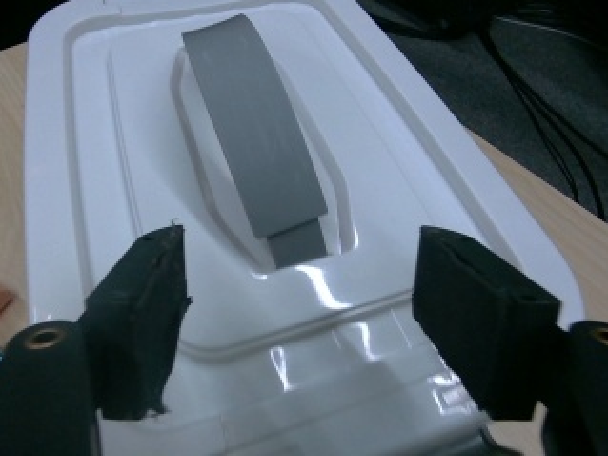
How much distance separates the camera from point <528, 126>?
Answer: approximately 1.36 m
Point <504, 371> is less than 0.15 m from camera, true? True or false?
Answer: true
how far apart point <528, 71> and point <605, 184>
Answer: approximately 0.50 m
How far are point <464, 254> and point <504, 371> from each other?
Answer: approximately 0.02 m
